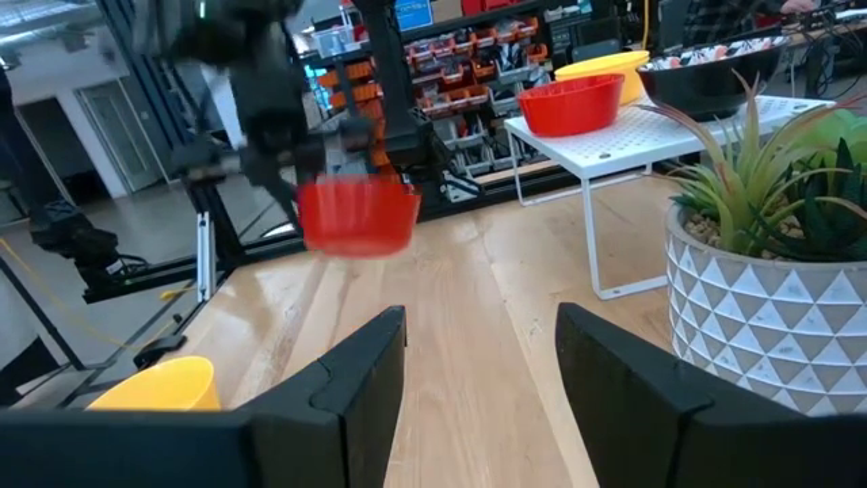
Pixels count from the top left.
(1) How far from the camera would you say the potted plant @ (x=766, y=258) is? Answer in a sentence.
Solution: The potted plant @ (x=766, y=258) lies at roughly 8.9 inches from the camera.
(2) do i go right to grab the potted plant @ (x=766, y=258)?
Solution: yes
